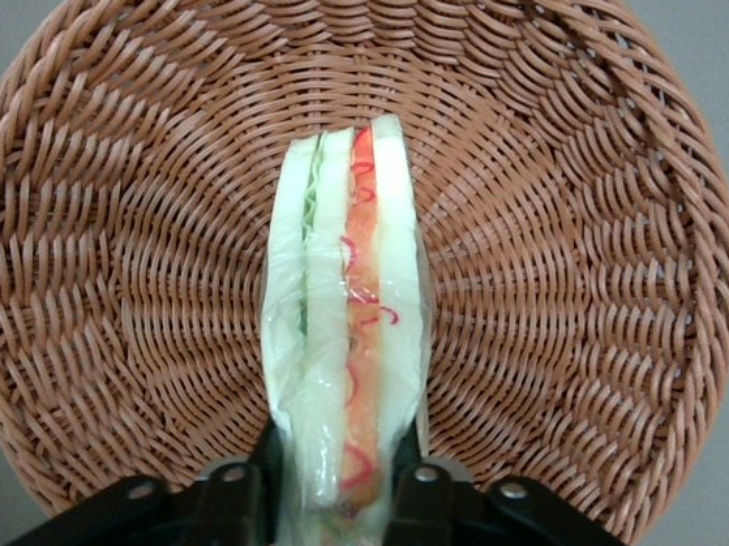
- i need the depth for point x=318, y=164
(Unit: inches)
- Somewhere near 6.9 inches.
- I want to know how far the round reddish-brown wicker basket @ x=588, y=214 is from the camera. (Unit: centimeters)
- It's 21.2 centimeters away.
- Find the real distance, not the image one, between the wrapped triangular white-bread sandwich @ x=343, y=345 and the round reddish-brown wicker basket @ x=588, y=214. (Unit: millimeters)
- Estimated: 132 millimeters.
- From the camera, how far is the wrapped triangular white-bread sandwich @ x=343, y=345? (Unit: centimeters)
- The camera is 14.2 centimeters from the wrapped triangular white-bread sandwich @ x=343, y=345.
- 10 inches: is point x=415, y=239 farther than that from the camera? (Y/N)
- N
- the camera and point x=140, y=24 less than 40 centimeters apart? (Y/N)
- Y
